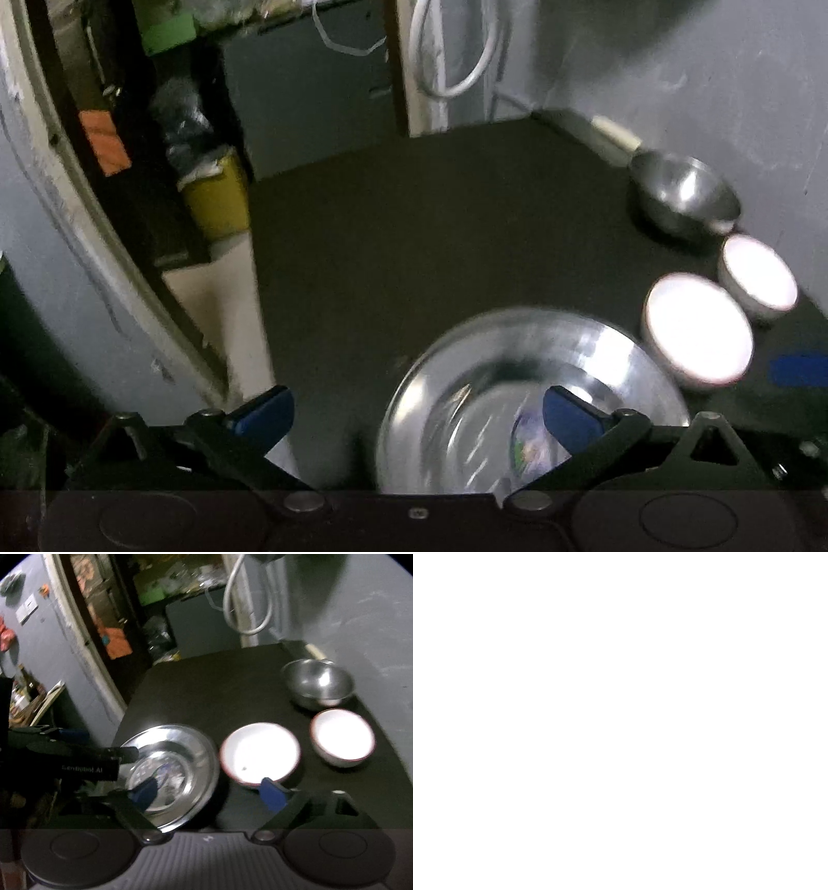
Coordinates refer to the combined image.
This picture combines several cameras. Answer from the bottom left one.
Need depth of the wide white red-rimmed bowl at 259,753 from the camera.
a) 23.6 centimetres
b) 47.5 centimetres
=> a
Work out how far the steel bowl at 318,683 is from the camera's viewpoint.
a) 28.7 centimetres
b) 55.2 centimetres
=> a
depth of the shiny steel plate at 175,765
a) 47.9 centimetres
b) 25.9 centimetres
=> b
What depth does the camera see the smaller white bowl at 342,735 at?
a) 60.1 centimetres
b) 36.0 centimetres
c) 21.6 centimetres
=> c
